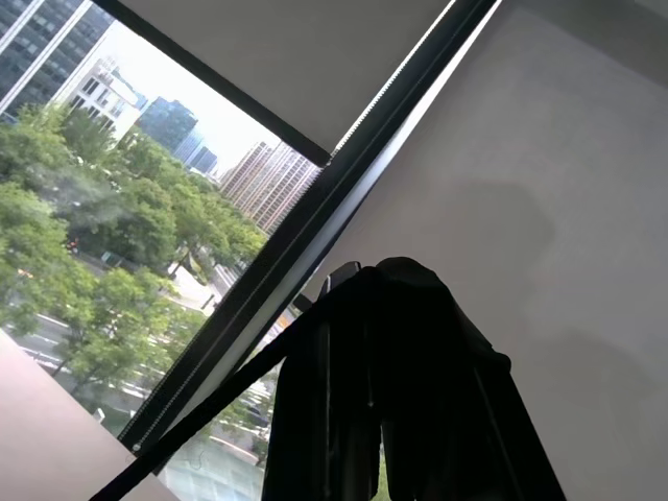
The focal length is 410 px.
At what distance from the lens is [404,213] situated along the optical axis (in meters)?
0.760

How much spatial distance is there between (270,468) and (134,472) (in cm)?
4.9

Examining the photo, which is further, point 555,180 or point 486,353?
point 555,180

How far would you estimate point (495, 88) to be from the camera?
75.3 cm

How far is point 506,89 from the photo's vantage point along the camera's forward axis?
0.750 m

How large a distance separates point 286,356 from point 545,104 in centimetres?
82.3

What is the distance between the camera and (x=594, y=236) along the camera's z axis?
2.229ft

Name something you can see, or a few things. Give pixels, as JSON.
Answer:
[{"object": "cord", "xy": [199, 416]}]

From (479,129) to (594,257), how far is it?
0.291 m

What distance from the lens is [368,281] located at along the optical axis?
8.1 centimetres

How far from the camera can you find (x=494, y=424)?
5.9 centimetres

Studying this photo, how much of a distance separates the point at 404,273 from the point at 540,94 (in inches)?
31.72

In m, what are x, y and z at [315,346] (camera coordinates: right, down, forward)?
(-0.002, 0.016, 0.069)

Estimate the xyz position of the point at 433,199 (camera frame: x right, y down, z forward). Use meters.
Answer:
(0.193, -0.088, 0.752)

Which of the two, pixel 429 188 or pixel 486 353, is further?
pixel 429 188

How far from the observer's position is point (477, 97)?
755mm

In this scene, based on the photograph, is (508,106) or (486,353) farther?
(508,106)

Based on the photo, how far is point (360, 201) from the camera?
73.5 cm
